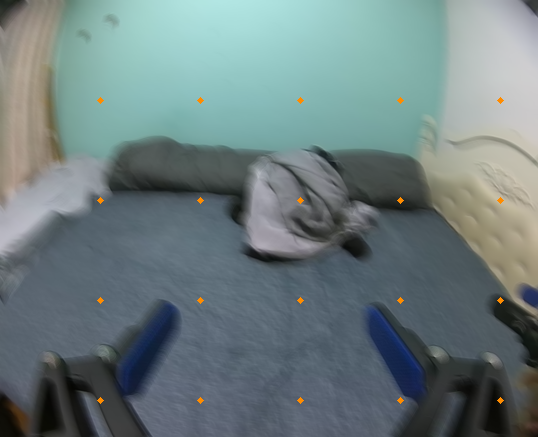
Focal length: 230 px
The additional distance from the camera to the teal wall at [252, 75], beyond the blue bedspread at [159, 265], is 442 mm.
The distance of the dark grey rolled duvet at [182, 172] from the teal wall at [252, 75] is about 660 mm.
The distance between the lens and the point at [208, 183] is 1053 mm.
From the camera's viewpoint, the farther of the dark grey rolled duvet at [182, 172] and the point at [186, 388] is the dark grey rolled duvet at [182, 172].
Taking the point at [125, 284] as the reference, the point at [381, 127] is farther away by 646 mm.
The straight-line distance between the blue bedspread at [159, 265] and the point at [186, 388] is 407 mm.
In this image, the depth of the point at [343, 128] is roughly 1234 mm.
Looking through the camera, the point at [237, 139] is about 1277 mm away.
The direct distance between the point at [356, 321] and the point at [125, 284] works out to 663 mm.
